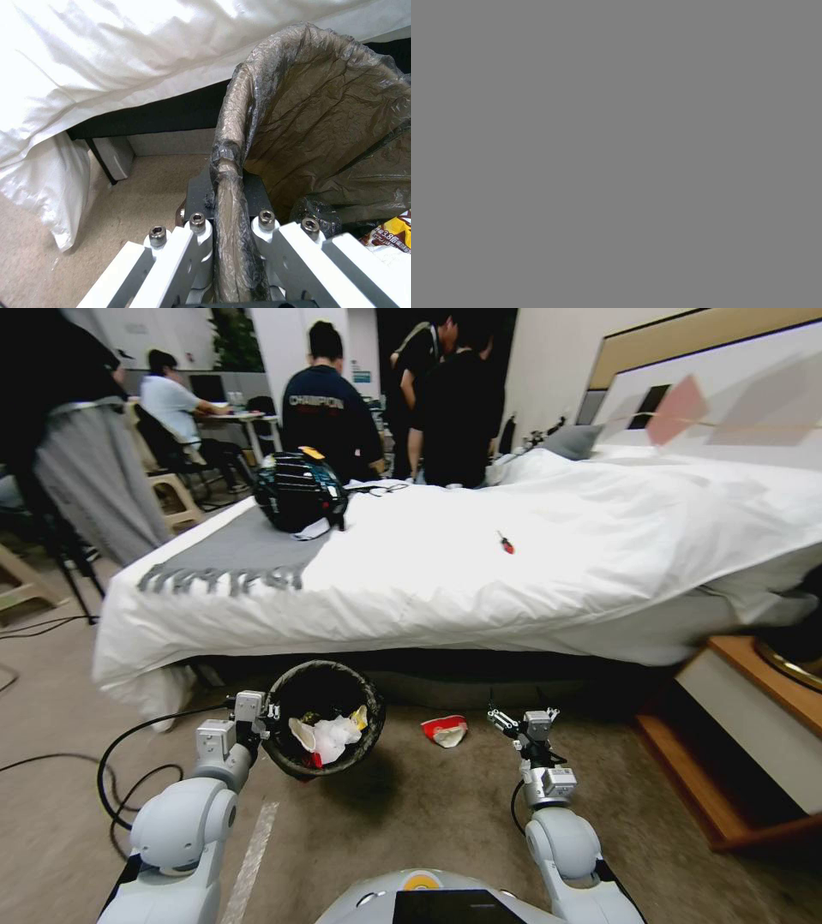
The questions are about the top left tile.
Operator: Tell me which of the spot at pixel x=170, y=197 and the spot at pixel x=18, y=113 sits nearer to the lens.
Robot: The spot at pixel x=18, y=113.
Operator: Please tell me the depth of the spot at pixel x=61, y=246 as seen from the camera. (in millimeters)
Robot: 587 millimetres.
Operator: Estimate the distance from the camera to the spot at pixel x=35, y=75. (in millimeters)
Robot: 368 millimetres.
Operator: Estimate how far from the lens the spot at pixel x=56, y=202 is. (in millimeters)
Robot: 546 millimetres.
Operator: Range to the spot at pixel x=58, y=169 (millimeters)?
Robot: 539 millimetres.
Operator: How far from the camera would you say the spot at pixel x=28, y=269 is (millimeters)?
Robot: 635 millimetres.
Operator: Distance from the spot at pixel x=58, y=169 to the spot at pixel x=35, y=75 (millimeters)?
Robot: 231 millimetres.
